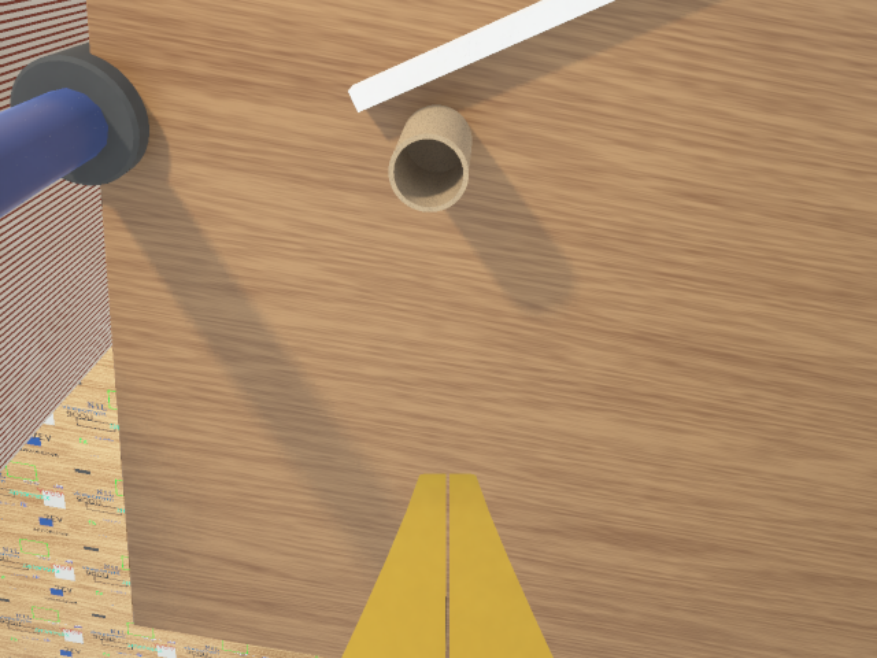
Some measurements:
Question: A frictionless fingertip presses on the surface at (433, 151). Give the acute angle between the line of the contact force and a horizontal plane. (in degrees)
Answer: about 90°

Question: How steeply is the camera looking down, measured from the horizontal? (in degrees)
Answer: about 60°

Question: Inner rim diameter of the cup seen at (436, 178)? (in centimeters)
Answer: about 4.3cm

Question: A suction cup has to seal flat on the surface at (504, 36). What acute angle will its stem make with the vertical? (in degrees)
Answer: about 0°

